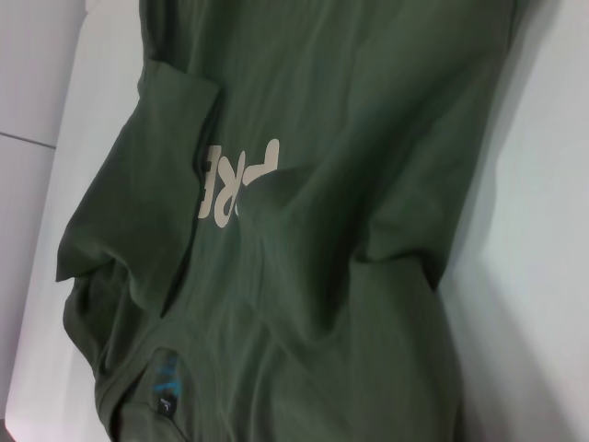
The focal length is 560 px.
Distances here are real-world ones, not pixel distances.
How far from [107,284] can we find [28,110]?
0.498 meters

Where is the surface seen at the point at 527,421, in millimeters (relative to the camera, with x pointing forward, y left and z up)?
(198, -80, -69)

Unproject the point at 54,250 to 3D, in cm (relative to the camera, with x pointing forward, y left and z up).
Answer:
(73.3, 31.9, -3.3)

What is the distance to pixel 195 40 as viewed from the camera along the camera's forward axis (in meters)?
0.419

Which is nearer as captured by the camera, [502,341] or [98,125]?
[502,341]

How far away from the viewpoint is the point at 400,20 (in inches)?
10.20

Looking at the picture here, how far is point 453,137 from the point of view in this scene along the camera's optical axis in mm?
224

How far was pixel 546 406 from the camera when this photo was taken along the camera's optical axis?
0.196 metres

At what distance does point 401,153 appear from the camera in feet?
0.778

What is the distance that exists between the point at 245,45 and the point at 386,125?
0.609 feet

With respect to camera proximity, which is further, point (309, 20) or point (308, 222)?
point (309, 20)

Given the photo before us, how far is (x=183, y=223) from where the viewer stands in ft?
1.346

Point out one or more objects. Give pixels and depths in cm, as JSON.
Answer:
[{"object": "shirt", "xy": [304, 231], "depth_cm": 25.5}]

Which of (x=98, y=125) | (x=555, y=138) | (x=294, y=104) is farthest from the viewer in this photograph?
(x=98, y=125)

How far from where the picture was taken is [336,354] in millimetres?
251

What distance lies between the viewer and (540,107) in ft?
0.688

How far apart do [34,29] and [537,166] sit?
84.6 centimetres

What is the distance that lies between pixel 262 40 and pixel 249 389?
0.223 meters
